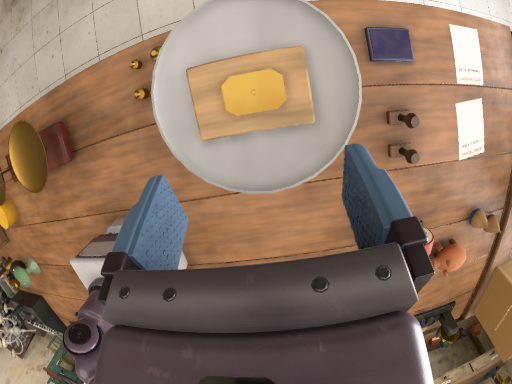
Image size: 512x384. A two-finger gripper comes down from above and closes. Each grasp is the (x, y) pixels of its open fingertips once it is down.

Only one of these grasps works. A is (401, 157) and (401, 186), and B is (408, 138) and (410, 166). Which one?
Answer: B

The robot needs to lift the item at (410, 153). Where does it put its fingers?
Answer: [[406, 166], [407, 139]]

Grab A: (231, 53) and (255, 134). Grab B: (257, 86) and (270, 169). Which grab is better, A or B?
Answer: A

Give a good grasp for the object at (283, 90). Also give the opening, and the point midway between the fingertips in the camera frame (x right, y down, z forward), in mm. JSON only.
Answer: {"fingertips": [[242, 51], [258, 134]], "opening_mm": 90, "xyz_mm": [-6, -101, 233]}

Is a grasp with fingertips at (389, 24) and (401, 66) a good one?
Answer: Yes

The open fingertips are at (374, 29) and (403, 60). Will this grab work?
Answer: No

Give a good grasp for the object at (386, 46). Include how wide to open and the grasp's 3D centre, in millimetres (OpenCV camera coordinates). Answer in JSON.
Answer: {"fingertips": [[385, 23], [392, 66]], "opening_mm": 90, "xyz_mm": [262, -289, 366]}

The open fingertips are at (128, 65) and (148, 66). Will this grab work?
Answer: Yes

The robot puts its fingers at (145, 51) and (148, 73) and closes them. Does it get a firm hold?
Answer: No

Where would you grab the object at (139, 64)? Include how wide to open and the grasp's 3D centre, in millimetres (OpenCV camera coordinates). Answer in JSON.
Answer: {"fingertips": [[137, 53], [139, 76]], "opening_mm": 48, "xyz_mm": [-240, -259, 408]}

